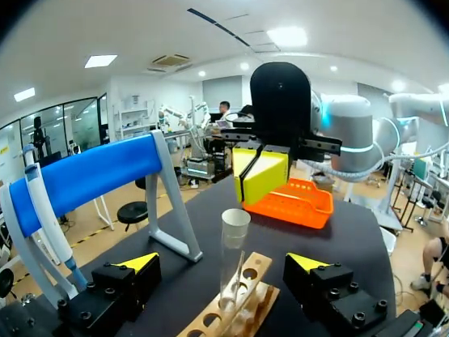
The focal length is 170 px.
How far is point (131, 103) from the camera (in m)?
3.71
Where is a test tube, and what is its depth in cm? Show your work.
Pixel: (230, 251)
Opposite edges: (221, 259), (244, 260)
Span in pixels = √((244 - 221)² + (260 - 259)²) = 23 px
True span ≈ 1.9 cm
Depth = focal length × true span / span in pixels = 170 × 1.9 / 23 = 14.0 cm
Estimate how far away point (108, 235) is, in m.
1.55
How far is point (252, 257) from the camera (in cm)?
25.9
